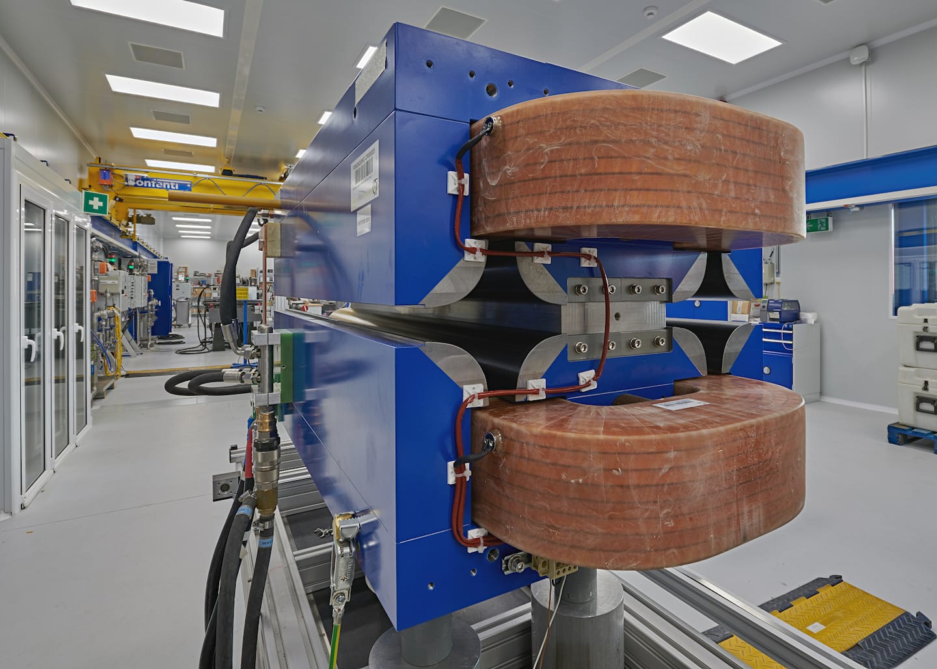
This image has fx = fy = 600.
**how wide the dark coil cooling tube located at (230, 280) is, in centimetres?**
My estimate is 3.3 centimetres.

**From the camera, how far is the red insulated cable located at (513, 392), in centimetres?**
Maybe 90.6 centimetres.

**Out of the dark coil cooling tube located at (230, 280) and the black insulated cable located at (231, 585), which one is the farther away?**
I think the dark coil cooling tube.

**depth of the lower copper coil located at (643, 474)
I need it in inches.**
It's roughly 30.2 inches from the lens.

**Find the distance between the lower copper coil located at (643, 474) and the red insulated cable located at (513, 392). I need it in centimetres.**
Estimated: 22.7 centimetres.

